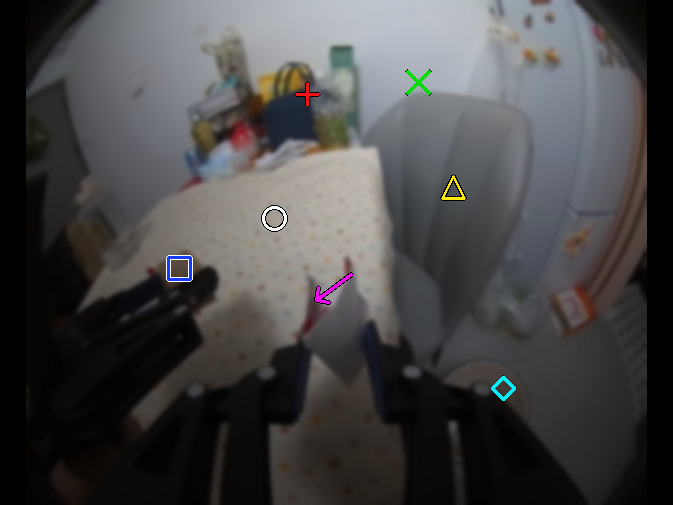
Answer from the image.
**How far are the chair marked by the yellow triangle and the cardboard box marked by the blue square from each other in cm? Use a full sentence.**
The actual distance between the chair marked by the yellow triangle and the cardboard box marked by the blue square is close to 52.7 centimetres.

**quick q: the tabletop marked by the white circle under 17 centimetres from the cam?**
No

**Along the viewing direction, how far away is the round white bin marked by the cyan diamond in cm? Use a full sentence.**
The distance from the camera to the round white bin marked by the cyan diamond comes out to 41.5 centimetres.

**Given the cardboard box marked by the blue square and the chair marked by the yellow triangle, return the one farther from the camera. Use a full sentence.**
Measured from the camera, the farther of the cardboard box marked by the blue square and the chair marked by the yellow triangle is the chair.

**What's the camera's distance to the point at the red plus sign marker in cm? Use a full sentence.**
The z-distance from the camera to the point at the red plus sign marker is 55.6 centimetres.

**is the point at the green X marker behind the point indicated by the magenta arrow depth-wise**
Yes

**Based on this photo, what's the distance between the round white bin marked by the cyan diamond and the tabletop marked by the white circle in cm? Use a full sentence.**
A straight line from the round white bin marked by the cyan diamond to the tabletop marked by the white circle would be 62.9 centimetres long.

